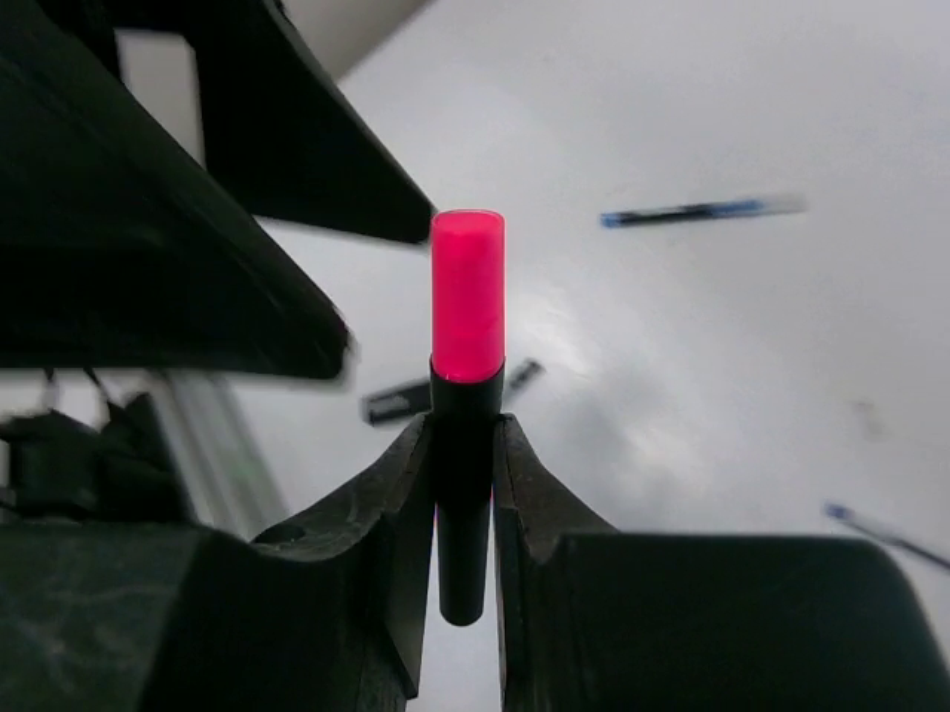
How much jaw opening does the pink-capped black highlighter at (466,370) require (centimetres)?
About 1.4 cm.
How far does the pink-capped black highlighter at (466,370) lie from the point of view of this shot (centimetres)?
About 12.6 cm.
